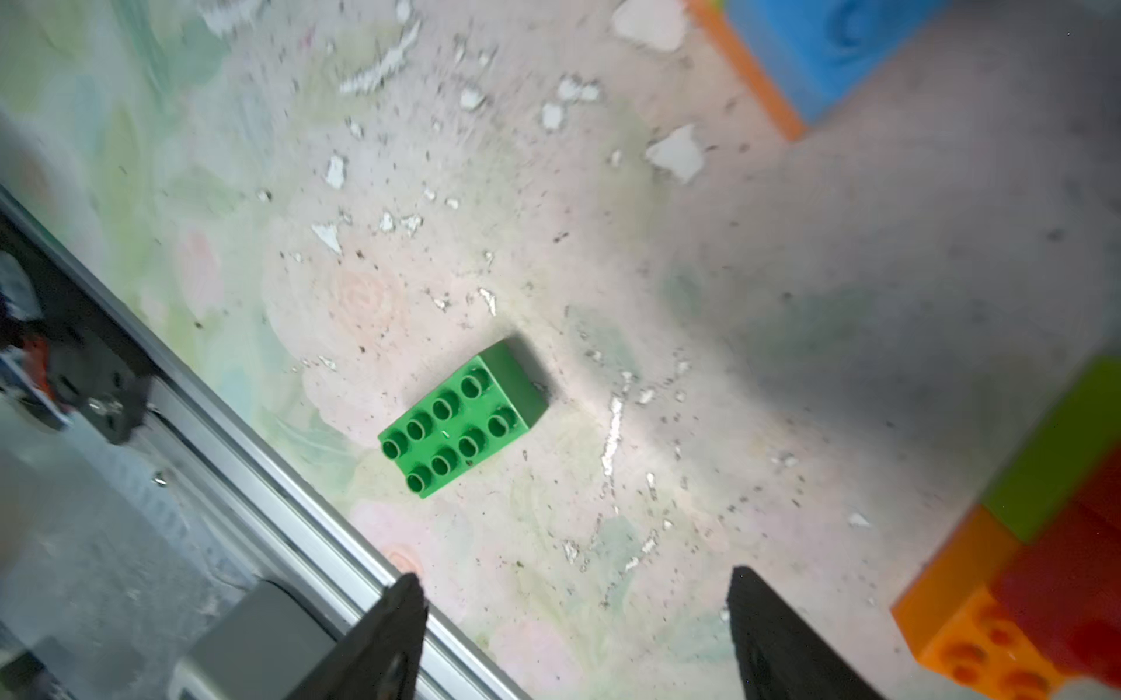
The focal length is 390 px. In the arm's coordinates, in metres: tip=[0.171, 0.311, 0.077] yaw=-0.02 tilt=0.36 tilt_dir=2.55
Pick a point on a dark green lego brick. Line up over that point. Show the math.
Dark green lego brick: pixel (484, 406)
Where the gripper would land: (619, 454)
Offset right in the picture ~ -0.047 m
Offset up in the picture ~ 0.020 m
Picture right, in the arm's axes = (cos(yaw), sin(yaw)) = (cos(-0.02), sin(-0.02)) = (1.000, -0.020)
Picture up, in the arm's axes = (-sin(yaw), cos(yaw)) = (0.020, 1.000)
Move = offset right * picture right + offset up * picture up = -0.047 * (1.000, -0.020) + 0.020 * (0.020, 1.000) = (-0.047, 0.021) m
Target = tip + move = (0.171, 0.311) + (-0.047, 0.021) = (0.124, 0.332) m
Length of the move = sqrt((-0.047)**2 + 0.021**2) = 0.051 m
Lined up already (within 0.02 m)? 0.051 >= 0.02, so no
